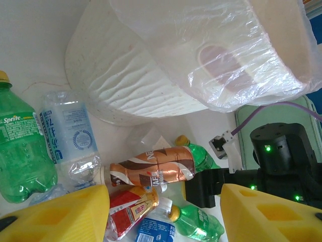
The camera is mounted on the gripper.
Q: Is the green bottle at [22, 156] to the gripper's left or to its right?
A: left
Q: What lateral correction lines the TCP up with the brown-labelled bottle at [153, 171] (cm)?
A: 1.5 cm to the left
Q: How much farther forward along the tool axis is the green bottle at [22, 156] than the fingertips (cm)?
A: 11.5 cm
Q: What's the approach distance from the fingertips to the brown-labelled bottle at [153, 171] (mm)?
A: 175 mm
